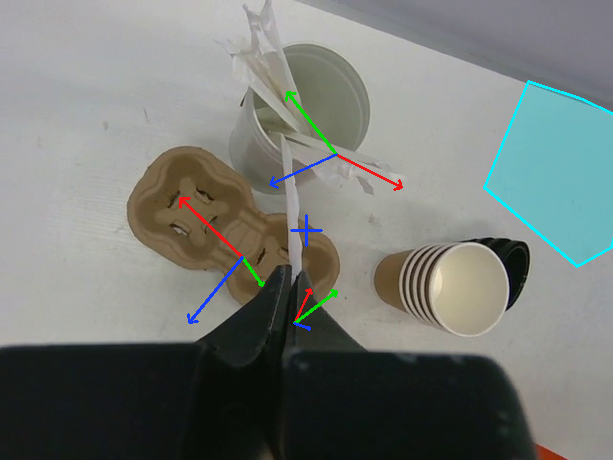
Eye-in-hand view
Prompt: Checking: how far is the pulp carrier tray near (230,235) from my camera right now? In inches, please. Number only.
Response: 14.6

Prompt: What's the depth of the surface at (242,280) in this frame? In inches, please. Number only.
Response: 15.3

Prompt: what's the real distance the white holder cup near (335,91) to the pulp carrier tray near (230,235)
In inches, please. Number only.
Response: 6.6

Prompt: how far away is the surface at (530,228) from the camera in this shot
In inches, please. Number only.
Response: 22.2

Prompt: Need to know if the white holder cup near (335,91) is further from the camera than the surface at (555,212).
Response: no

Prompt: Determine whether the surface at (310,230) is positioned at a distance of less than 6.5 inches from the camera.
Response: no

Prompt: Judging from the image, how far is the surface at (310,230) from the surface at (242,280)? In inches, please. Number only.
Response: 3.4

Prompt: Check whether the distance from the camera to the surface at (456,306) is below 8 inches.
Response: no

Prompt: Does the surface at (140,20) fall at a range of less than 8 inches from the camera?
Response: no

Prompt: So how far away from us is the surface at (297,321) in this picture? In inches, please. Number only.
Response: 3.5

